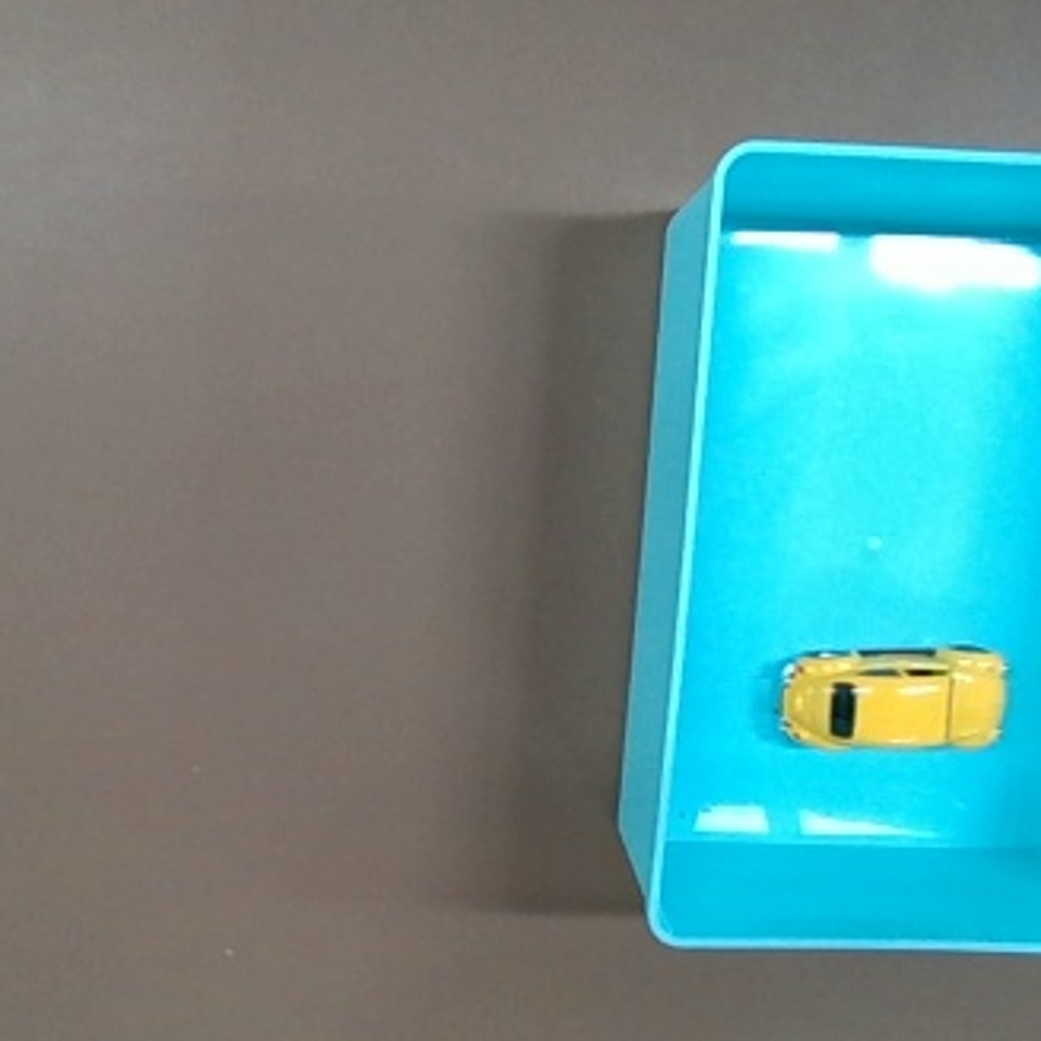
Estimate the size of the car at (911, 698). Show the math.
Actual span ≈ 10.2 cm
Opposite edges: (782, 698), (1004, 698)
Span in pixels = 1004 - 782 = 222 px
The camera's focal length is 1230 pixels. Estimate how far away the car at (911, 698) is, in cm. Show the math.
Distance = focal length * actual span / span in pixels = 1230 * 10.2 / 222 = 56.5 cm
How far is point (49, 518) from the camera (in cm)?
57.3
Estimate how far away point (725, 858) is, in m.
0.586
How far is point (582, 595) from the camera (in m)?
0.584
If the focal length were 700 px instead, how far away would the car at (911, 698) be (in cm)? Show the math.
Distance = focal length * actual span / span in pixels = 700 * 10.2 / 222 = 32.2 cm
